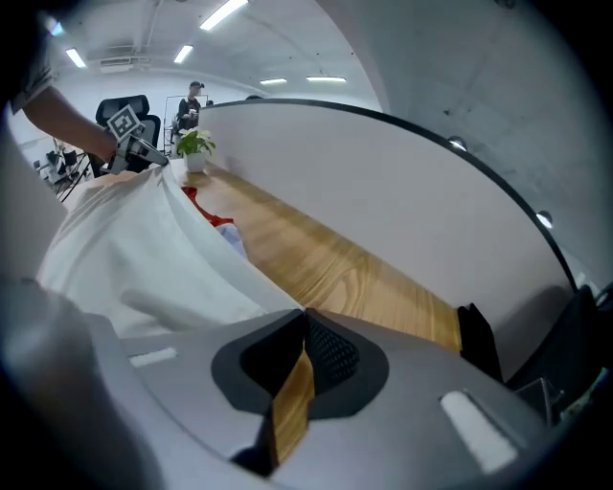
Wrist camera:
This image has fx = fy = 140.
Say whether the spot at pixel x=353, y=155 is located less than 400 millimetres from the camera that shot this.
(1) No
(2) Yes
2
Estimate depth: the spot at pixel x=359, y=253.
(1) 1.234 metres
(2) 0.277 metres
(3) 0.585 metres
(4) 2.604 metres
2
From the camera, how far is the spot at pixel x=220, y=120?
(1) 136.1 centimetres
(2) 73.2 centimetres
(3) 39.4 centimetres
3
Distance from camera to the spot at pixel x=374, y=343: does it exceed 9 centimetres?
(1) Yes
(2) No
2
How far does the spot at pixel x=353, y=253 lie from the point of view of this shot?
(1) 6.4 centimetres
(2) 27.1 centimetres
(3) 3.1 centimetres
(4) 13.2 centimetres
2
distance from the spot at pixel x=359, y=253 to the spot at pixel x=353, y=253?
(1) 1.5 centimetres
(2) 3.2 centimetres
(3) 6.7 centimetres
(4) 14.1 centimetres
1
